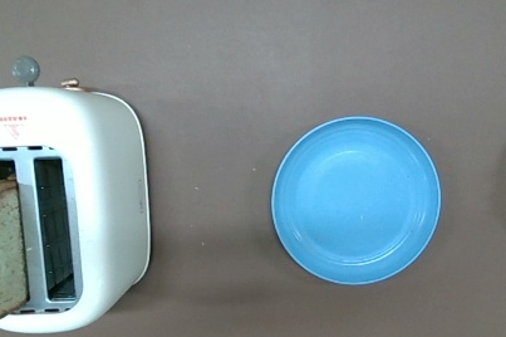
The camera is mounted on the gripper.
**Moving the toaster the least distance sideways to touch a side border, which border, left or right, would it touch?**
Left

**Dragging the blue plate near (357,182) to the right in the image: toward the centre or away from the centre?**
Away from the centre

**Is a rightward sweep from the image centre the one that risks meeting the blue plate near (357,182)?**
Yes

